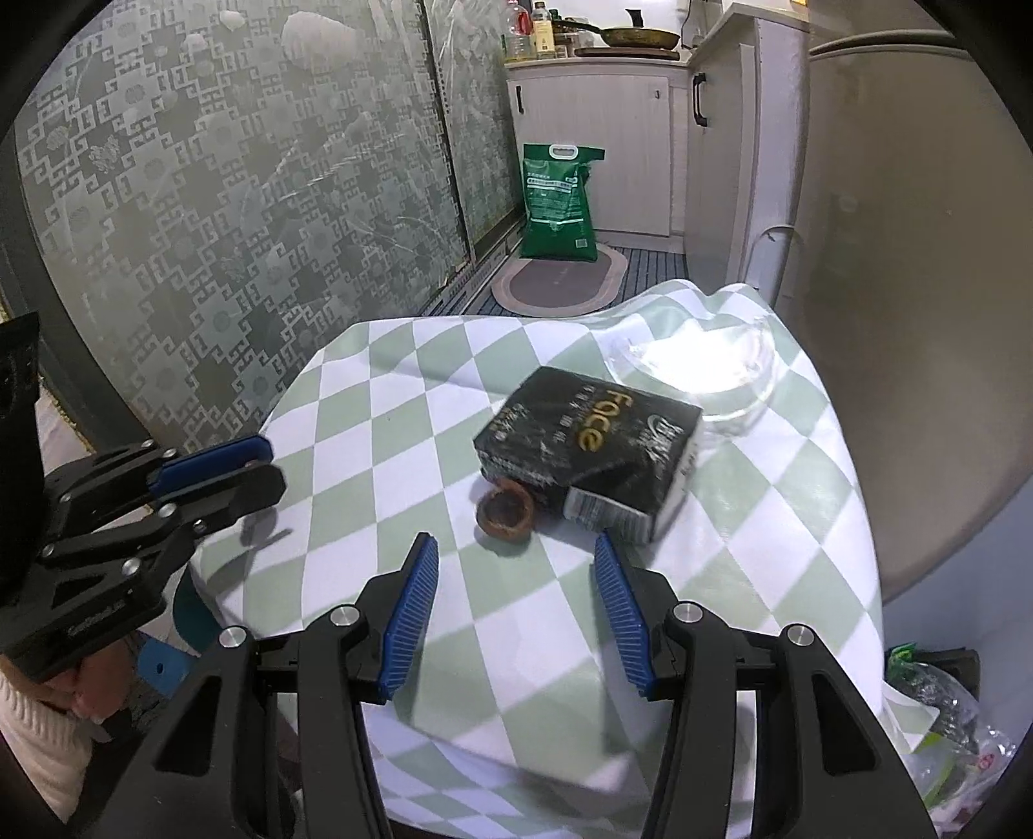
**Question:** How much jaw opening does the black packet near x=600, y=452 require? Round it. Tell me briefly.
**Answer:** About 0.07 m, judging by the image.

